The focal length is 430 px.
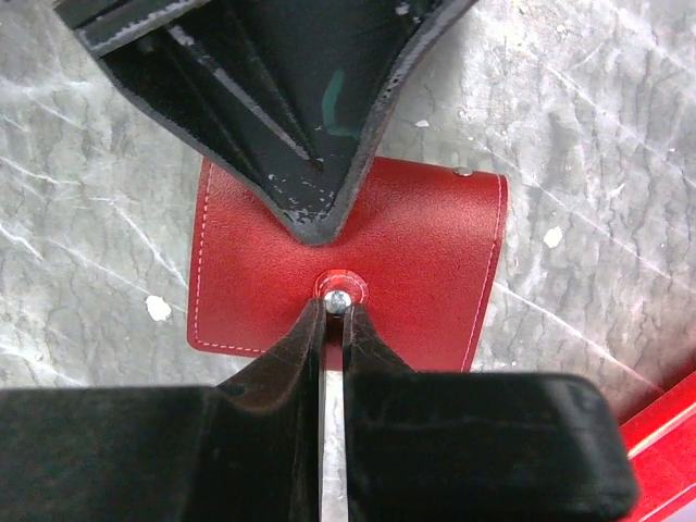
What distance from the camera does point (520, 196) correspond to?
164 mm

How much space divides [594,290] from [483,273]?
0.191 feet

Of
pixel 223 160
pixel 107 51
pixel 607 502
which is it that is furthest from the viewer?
pixel 223 160

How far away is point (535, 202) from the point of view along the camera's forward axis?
165mm

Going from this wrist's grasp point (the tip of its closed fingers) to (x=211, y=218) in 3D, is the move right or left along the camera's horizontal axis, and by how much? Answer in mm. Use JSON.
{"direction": "left", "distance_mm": 46}

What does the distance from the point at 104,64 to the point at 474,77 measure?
119mm

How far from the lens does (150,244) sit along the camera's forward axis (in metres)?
0.164

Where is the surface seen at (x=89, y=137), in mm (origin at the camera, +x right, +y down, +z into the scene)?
(-97, -44, 155)

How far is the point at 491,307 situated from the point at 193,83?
13.4cm

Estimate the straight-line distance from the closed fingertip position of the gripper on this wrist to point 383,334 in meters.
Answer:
0.018

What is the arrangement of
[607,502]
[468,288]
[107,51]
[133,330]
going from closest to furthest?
[607,502]
[107,51]
[468,288]
[133,330]

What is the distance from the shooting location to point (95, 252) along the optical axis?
0.164 metres

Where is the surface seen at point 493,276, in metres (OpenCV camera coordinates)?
(0.048, 0.007, 0.151)

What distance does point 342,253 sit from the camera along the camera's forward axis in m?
0.148

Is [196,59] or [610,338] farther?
[610,338]

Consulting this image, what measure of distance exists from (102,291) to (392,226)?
0.117 meters

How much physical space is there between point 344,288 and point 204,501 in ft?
0.386

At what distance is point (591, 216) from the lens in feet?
0.548

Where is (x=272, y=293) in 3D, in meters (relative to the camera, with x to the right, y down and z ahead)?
(-0.029, 0.012, 0.150)

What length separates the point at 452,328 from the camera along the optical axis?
0.155 meters

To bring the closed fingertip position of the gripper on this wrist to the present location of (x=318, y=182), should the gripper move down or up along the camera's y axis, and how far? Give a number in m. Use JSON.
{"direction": "up", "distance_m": 0.037}

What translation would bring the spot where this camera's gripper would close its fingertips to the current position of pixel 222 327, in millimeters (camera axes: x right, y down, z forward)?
(-45, 8, 3)

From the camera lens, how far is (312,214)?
12.7cm

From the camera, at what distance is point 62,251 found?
0.164 meters

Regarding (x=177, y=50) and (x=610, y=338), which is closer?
(x=177, y=50)

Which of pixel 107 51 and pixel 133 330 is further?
pixel 133 330

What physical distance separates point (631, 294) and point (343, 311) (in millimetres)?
122
